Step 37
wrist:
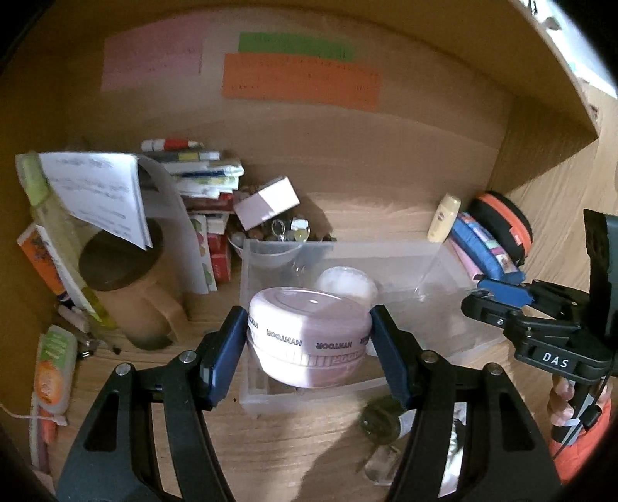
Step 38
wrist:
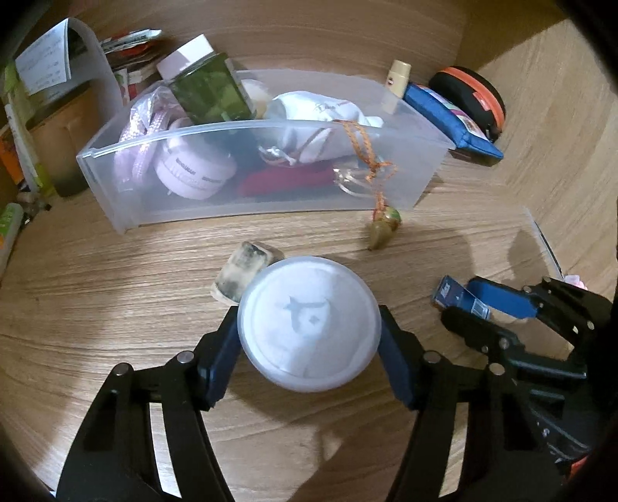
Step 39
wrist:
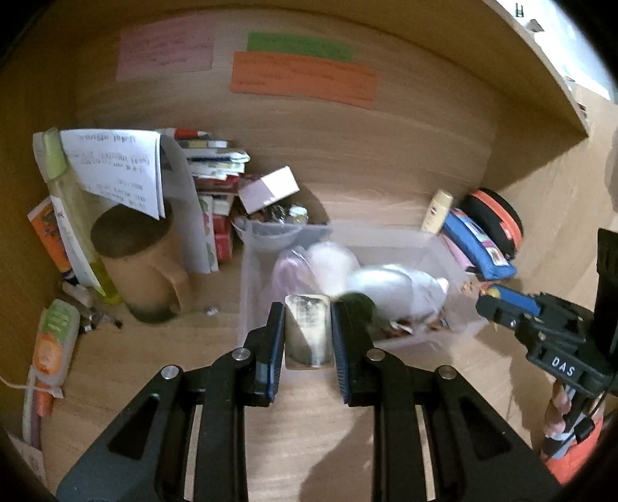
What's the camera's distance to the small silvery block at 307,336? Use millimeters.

Roughly 112 mm

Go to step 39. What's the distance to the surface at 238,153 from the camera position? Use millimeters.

Roughly 244 mm

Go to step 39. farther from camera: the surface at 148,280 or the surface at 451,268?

The surface at 451,268

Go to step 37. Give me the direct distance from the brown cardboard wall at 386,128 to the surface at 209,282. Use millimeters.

Roughly 323 mm

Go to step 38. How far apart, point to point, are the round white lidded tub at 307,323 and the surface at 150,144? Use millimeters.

Roughly 125 mm

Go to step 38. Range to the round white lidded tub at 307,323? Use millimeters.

Roughly 99 mm

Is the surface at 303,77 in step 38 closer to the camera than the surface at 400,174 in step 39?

Yes

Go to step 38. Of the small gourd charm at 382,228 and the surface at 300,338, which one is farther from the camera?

The small gourd charm at 382,228

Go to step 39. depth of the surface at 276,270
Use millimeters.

Roughly 235 mm

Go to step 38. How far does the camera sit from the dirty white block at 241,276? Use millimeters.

Roughly 130 mm

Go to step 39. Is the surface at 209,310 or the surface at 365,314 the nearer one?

The surface at 365,314

